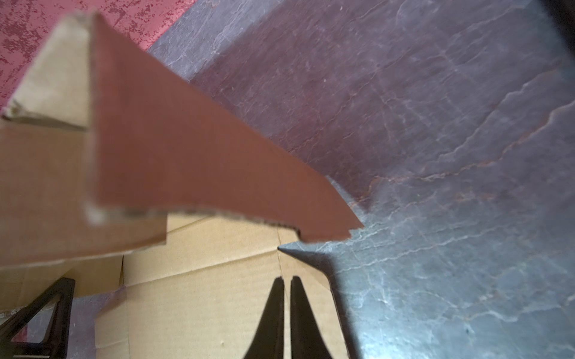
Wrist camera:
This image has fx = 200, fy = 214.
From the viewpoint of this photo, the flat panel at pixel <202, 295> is 22.3 cm away.
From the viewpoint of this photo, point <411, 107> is 15.0 cm away.
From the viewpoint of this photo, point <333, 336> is 15.6 cm away.
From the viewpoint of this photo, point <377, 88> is 16.2 cm away.
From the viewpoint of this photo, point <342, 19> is 18.1 cm away.
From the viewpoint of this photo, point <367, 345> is 14.8 cm away.
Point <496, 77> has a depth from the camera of 12.9 cm.
